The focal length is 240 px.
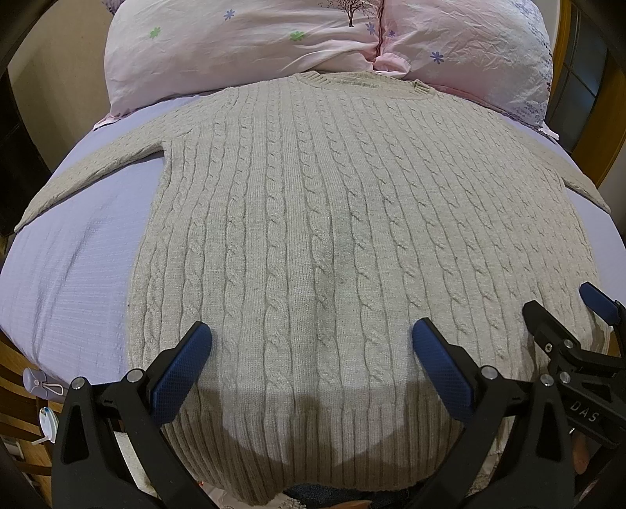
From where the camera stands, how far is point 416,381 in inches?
3.88

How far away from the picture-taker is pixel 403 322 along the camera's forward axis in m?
0.11

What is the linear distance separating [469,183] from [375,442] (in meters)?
0.20

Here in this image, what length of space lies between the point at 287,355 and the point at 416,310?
0.228 ft

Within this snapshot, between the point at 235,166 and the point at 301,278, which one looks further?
the point at 235,166

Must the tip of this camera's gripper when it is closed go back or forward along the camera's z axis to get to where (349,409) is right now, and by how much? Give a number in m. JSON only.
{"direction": "back", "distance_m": 0.036}

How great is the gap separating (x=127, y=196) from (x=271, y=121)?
16.2 cm

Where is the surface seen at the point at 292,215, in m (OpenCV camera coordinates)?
(-0.012, -0.026, 0.148)

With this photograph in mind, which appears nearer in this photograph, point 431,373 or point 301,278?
point 431,373

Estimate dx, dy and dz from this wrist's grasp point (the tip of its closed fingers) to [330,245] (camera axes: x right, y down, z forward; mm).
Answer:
(11, -41, 6)

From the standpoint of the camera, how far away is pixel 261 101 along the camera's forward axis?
0.825 ft

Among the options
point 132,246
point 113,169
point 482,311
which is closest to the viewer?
point 482,311

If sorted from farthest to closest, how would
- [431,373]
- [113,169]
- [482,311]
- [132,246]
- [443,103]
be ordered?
[443,103] → [113,169] → [132,246] → [482,311] → [431,373]

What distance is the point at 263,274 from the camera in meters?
0.13

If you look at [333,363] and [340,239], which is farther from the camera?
[340,239]

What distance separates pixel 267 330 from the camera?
4.40 inches

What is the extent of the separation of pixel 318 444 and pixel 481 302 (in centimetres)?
11.8

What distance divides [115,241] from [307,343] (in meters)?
0.17

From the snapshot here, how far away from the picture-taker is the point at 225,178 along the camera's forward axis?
6.68 inches

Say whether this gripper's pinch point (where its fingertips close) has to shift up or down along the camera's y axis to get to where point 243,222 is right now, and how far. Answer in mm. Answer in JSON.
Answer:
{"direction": "up", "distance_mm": 56}

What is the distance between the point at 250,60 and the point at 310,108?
0.619ft

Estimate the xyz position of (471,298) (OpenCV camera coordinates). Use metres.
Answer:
(0.094, 0.025, 0.119)

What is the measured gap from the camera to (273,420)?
0.298ft

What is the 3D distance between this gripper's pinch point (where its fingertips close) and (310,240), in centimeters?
4.4

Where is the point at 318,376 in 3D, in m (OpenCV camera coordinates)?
(0.003, 0.055, 0.102)

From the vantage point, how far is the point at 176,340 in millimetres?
107

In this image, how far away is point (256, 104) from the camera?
0.810ft
